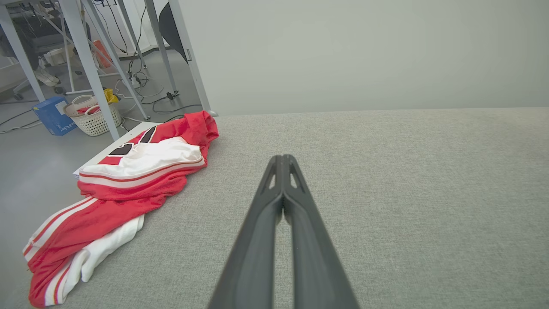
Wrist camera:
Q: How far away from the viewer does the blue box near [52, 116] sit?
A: approximately 116.2 centimeters
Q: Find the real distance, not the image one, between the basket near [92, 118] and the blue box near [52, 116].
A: approximately 28.9 centimeters
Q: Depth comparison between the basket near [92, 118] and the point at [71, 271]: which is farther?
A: the basket near [92, 118]
